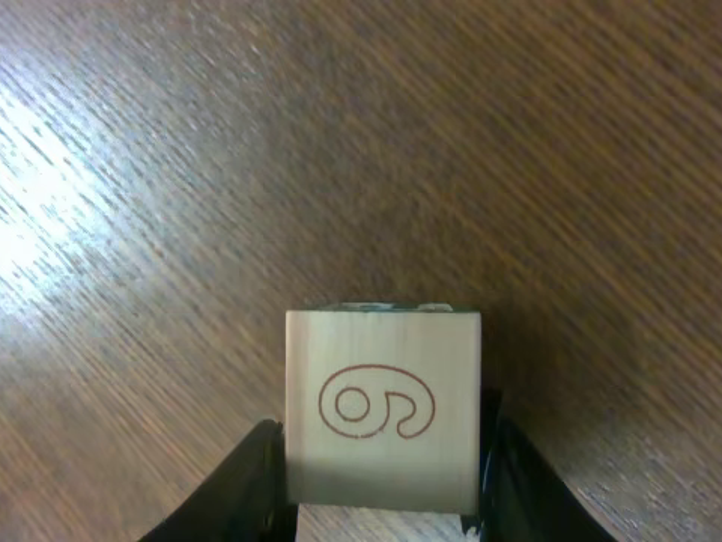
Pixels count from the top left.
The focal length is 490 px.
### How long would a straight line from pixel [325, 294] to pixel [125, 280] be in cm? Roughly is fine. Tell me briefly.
The distance separating pixel [325, 294] and pixel [125, 280] is roughly 5 centimetres.

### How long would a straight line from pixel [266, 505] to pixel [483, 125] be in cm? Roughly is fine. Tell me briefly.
The distance separating pixel [266, 505] and pixel [483, 125] is roughly 8 centimetres.

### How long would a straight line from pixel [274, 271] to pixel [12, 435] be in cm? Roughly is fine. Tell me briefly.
The distance separating pixel [274, 271] and pixel [12, 435] is roughly 8 centimetres.

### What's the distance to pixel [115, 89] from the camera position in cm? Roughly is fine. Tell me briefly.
The z-distance from the camera to pixel [115, 89] is 12 centimetres.

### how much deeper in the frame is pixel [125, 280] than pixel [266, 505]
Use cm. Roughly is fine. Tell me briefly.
How much farther pixel [125, 280] is than pixel [266, 505] from the camera: 6 centimetres.

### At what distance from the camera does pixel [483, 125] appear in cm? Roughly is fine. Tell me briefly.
Measured from the camera, pixel [483, 125] is 10 centimetres away.

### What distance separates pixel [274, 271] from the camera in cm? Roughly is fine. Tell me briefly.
Seen from the camera, pixel [274, 271] lies at a depth of 11 centimetres.

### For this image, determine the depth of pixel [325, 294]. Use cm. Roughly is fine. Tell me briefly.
From where the picture was taken, pixel [325, 294] is about 11 centimetres away.

